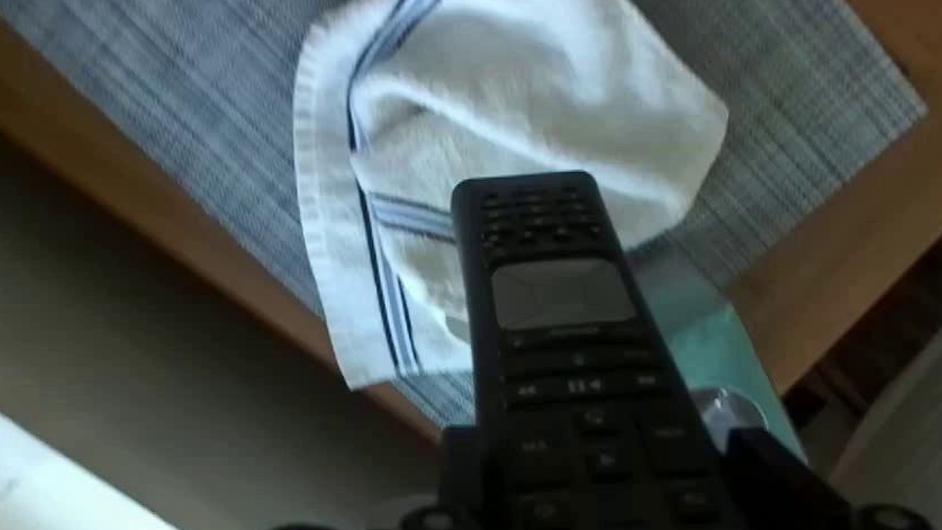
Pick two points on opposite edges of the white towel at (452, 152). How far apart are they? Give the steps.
Actual size ≈ 22.2 cm
Endpoints: (308, 254), (643, 19)
Size in pixels = sqrt((643 - 308)^2 + (254 - 19)^2) = 409 px
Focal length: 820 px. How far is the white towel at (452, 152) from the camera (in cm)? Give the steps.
Distance = focal length * actual size / size in pixels = 820 * 22.2 / 409 = 44.5 cm
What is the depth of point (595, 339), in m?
0.18
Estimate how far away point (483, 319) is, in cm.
19.4
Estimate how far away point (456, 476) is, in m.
0.14
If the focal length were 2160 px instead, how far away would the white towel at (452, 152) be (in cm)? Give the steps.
Distance = focal length * actual size / size in pixels = 2160 * 22.2 / 409 = 117.2 cm
